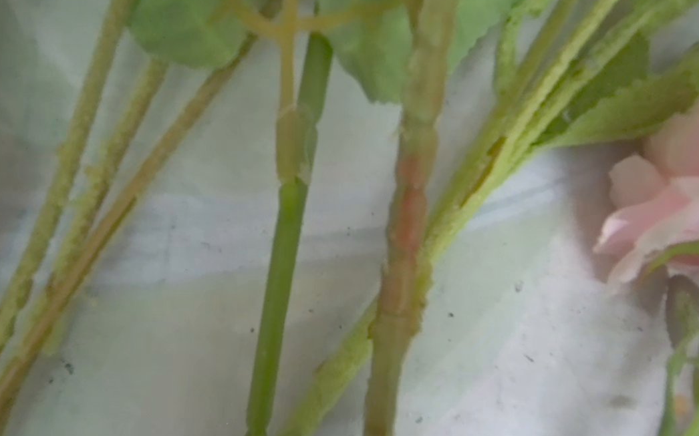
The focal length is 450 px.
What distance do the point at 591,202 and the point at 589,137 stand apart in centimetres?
1.9

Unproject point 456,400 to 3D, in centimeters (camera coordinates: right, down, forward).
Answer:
(2.7, 4.3, 11.3)

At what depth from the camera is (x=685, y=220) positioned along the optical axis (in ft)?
0.272

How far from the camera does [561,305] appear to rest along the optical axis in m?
0.118

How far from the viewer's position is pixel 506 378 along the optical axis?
116 mm

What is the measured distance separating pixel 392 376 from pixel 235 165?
0.057 m

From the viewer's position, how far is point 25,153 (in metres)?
0.093

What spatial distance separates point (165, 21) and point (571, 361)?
0.399 ft

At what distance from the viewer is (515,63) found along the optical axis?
0.336ft

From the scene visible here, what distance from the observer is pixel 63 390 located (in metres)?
0.096

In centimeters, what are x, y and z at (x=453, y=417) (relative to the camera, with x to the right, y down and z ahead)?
(2.6, 4.8, 11.3)

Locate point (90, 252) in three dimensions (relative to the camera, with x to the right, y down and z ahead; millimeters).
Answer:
(-46, 6, 80)

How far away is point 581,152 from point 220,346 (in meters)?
0.102

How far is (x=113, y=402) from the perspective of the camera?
98 millimetres

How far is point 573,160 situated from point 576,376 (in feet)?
0.177

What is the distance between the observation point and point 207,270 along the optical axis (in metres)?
0.101

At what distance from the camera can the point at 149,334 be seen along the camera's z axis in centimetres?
9.9

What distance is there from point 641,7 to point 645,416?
0.329 ft
